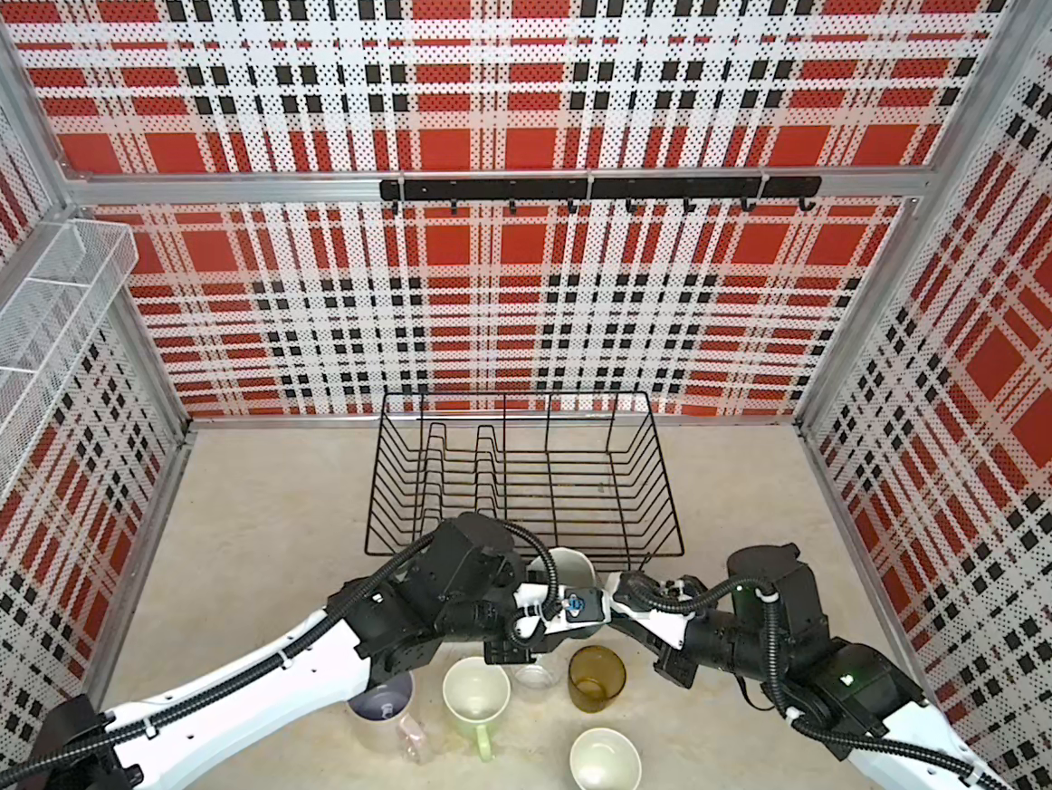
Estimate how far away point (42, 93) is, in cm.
83.4
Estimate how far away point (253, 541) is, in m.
1.07
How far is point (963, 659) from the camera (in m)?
0.89
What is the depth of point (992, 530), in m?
0.84
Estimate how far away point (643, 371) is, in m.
1.23
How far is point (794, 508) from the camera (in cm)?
110.8
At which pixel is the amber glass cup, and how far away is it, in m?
(597, 676), 0.901 m
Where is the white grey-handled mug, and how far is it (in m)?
(606, 765), 0.851 m
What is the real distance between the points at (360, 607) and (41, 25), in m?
0.79
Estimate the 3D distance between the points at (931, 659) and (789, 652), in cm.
58.3
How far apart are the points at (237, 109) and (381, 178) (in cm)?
19.6
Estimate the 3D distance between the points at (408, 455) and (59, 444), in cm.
51.8
